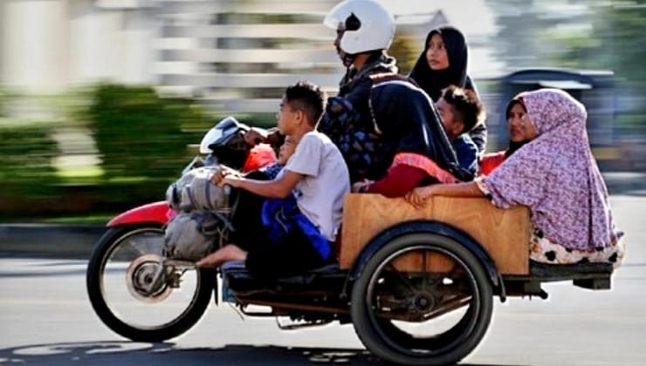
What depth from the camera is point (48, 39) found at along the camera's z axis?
33.9 meters

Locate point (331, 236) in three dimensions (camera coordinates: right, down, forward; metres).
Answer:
(0.04, 0.25, 14.86)

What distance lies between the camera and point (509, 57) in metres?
39.5

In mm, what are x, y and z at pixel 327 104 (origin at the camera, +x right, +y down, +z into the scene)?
(23, -373, 15195)

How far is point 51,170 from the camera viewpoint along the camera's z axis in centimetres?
2723

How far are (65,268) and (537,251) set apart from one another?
30.0ft

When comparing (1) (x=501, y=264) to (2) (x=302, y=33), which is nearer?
(1) (x=501, y=264)

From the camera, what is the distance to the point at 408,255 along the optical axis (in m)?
14.7

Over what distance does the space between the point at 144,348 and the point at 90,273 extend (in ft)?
1.51

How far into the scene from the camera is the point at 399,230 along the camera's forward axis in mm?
14547

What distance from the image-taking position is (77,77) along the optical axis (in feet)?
108

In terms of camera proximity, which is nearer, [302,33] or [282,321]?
[282,321]

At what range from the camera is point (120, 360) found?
610 inches

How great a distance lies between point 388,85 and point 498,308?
5.21 metres

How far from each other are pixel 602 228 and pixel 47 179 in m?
13.0

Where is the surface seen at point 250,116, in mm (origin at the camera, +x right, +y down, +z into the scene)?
(-679, -630, 30391)

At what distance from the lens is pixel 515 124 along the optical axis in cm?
1478

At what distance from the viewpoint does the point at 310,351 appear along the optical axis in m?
16.1

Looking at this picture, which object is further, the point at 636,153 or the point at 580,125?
the point at 636,153

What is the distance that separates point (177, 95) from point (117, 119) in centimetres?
110

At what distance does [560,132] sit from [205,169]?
1.79 m

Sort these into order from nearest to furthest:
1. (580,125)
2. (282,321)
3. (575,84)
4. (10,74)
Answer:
(580,125), (282,321), (10,74), (575,84)

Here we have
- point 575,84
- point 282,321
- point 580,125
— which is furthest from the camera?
point 575,84
